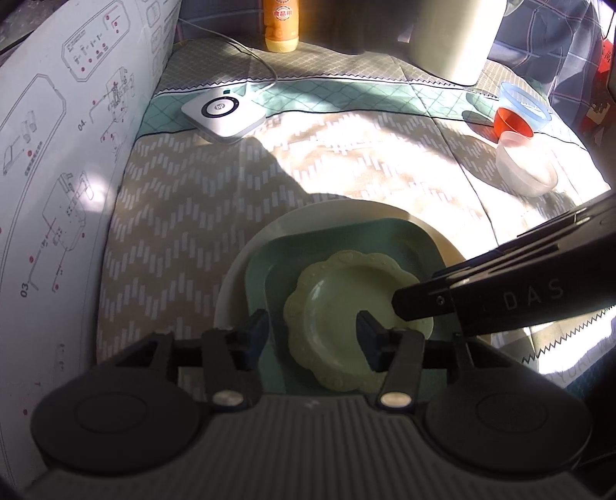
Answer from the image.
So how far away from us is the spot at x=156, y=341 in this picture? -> 0.084 meters
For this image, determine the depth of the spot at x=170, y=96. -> 0.313 meters
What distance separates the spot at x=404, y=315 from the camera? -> 0.158 meters
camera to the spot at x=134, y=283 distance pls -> 0.198 meters
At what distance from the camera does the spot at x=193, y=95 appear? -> 0.318 meters
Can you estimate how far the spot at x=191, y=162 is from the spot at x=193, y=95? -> 0.134 meters
